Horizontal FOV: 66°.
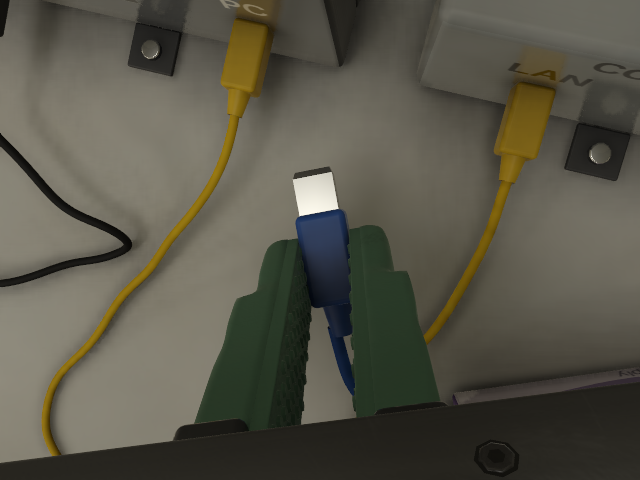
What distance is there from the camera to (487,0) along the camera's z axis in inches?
5.96

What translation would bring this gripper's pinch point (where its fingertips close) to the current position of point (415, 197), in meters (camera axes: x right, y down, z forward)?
(0.043, -0.027, 0.089)

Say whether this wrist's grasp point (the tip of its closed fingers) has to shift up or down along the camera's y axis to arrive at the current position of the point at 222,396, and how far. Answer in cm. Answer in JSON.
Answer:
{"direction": "down", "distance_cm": 2.3}

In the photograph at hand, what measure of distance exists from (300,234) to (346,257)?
1.5 cm

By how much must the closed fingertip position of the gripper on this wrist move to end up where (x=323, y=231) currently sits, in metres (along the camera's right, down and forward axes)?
(-0.002, -0.009, -0.009)

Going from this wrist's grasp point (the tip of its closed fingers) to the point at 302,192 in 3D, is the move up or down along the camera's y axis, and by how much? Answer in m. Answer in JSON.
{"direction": "up", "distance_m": 0.021}

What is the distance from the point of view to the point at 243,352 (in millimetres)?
103

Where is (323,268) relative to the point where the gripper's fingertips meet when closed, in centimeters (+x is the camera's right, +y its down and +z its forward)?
(-0.2, 0.2, -0.8)

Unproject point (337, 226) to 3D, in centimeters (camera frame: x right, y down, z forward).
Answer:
(0.5, -0.4, 14.3)

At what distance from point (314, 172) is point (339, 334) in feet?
0.161

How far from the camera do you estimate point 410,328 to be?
0.098 meters

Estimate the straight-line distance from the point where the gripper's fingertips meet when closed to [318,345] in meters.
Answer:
0.109

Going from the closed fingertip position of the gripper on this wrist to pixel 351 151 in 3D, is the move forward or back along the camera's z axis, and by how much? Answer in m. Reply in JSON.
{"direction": "forward", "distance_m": 0.090}

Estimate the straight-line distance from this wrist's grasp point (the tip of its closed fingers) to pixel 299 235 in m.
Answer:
0.014

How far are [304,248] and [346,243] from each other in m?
0.012

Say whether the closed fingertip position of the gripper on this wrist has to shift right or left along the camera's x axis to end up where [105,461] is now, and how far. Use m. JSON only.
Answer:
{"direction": "left", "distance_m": 0.032}

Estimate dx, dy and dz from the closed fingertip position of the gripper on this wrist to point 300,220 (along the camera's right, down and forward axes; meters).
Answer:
(-0.009, -0.012, -0.008)

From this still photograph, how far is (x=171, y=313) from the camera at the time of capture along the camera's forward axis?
0.258 m

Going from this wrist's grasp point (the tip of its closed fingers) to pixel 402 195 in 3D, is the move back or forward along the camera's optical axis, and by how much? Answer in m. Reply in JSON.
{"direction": "forward", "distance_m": 0.089}

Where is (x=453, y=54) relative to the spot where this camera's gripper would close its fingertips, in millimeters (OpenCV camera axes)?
(46, -74, 27)
